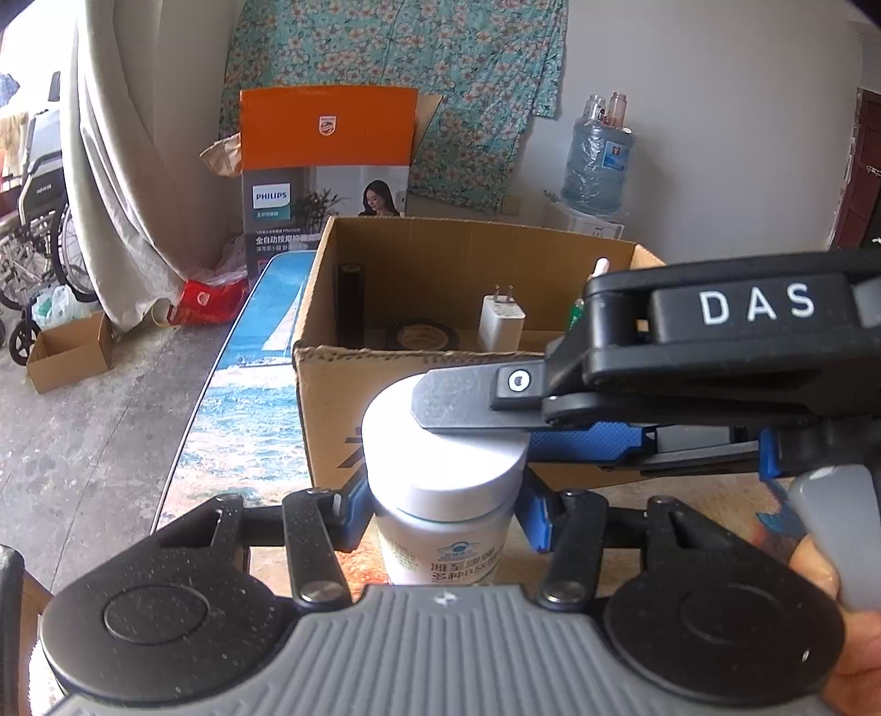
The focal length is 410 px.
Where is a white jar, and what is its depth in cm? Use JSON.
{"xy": [445, 493], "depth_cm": 10.1}
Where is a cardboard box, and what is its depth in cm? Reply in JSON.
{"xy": [435, 269], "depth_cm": 38.1}
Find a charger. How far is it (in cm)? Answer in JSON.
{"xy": [500, 331], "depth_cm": 36.1}
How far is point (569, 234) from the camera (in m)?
0.380
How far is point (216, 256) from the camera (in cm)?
134.1
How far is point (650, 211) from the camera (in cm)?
171.7
